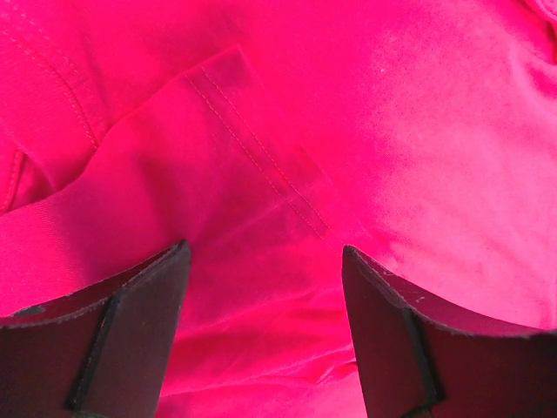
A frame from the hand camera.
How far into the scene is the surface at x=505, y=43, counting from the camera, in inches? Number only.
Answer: 6.9
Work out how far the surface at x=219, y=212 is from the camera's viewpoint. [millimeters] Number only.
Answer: 148
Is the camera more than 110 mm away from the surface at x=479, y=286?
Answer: Yes.
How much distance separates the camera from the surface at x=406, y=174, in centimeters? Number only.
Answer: 18.3
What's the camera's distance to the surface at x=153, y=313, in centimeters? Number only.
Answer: 10.9
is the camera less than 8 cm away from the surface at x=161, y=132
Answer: No.
